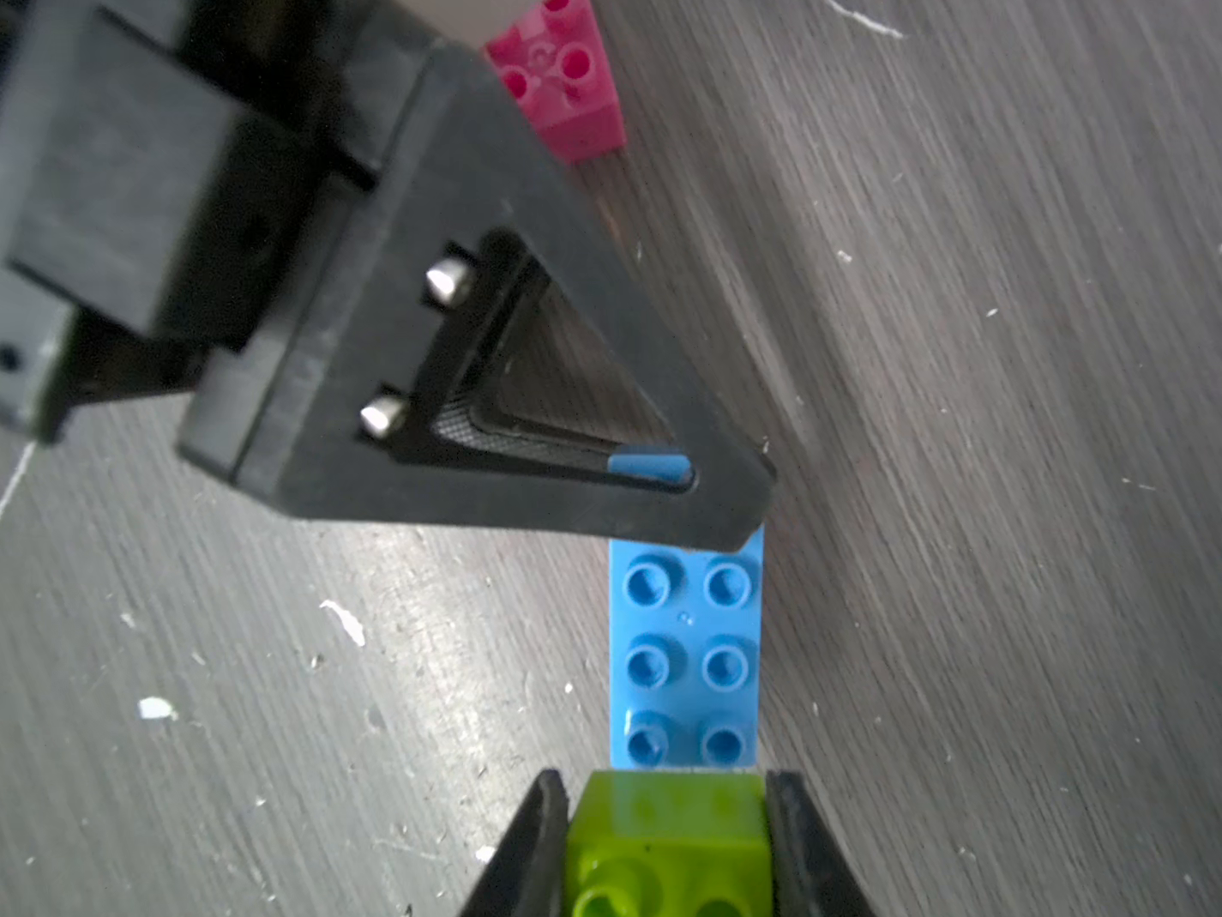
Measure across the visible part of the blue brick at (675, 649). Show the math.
Real span ≈ 3.1 cm
Endpoints: (610, 649), (759, 649)
Span in the image = 759 − 610 = 149 px
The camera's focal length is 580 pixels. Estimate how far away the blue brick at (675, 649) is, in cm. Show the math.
Depth = focal length × real span ÷ span in the image = 580 × 3.1 ÷ 149 = 12.1 cm
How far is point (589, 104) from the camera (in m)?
0.140
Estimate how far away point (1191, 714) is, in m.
0.153
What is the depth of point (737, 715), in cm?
12.2
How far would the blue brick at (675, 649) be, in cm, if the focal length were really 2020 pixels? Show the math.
Depth = focal length × real span ÷ span in the image = 2020 × 3.1 ÷ 149 = 42.0 cm
